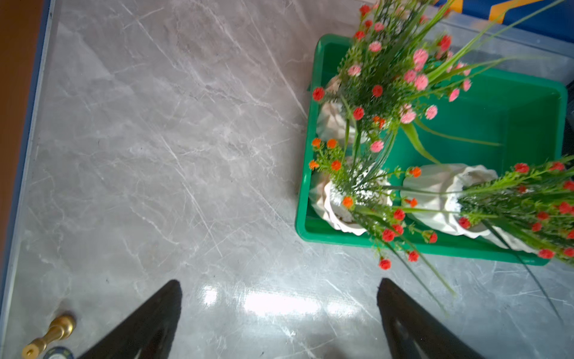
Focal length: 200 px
the brass fitting at (50,335) left-right relation to gripper	left
